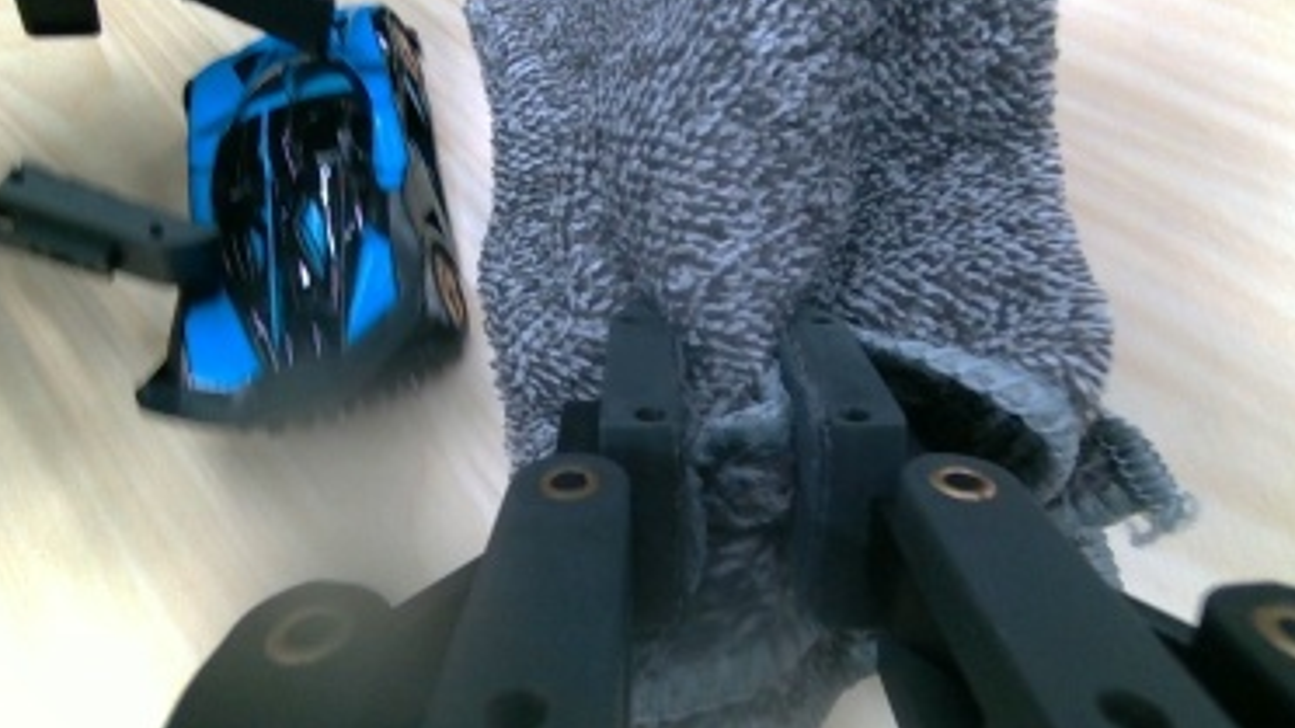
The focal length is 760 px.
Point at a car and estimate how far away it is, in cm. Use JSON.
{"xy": [332, 315], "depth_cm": 17.1}
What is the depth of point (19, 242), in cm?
16.0
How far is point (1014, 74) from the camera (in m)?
0.08
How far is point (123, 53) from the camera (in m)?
0.28
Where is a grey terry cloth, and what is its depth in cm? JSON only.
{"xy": [771, 81], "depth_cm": 7.8}
